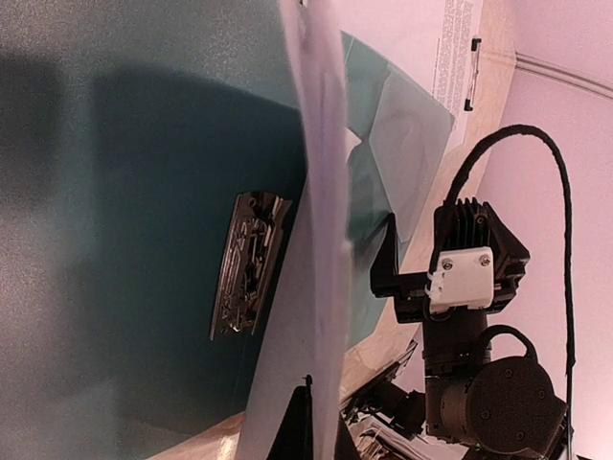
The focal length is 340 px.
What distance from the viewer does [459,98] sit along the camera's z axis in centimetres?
35.1

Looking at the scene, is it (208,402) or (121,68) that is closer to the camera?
(121,68)

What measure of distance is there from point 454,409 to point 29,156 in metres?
0.253

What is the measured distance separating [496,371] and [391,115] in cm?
19.8

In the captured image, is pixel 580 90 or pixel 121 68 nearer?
pixel 121 68

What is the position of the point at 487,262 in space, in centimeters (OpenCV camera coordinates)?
(11.4, 2.0, 19.4)

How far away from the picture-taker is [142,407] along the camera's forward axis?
0.178 metres

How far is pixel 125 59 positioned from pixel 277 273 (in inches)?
6.32

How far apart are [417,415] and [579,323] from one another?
0.408 m

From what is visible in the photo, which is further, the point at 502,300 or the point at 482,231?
the point at 502,300

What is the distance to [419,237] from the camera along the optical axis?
1.417 feet

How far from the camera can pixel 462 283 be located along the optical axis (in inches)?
8.05

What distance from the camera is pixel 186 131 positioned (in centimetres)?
13.7

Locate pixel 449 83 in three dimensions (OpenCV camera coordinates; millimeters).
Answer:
(152, -156, 316)

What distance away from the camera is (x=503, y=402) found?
0.495 ft

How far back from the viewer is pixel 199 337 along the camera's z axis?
194 mm

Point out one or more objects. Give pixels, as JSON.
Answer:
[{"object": "sheet", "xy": [321, 192]}]

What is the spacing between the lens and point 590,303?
1.746 feet
